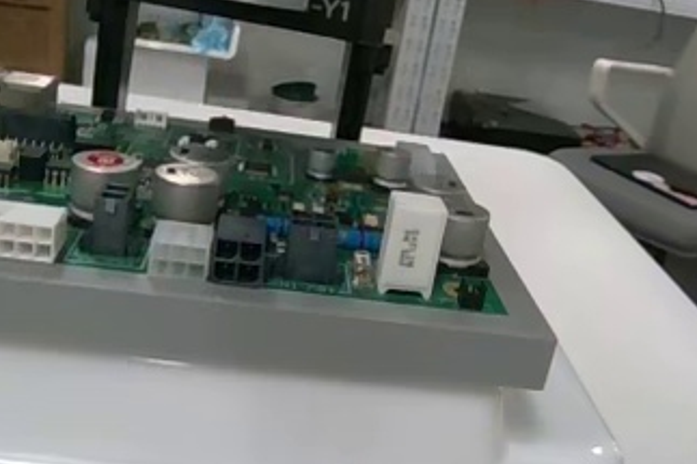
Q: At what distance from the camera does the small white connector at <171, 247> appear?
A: 0.208m
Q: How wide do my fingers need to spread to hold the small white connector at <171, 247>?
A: 0.014m
